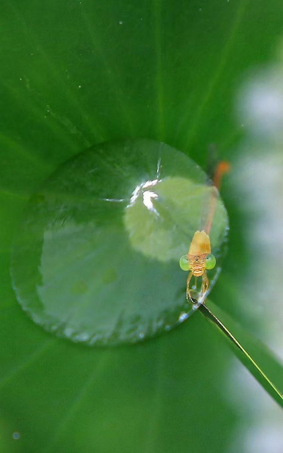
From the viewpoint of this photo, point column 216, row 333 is 7.3 cm away.
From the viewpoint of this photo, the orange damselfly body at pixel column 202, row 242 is 7.0 cm away.
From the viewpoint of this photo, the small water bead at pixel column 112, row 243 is 7.3 cm away.
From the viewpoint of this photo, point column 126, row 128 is 7.4 cm away.
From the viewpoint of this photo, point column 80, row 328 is 7.3 cm away.
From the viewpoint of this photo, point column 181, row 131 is 7.4 cm away.
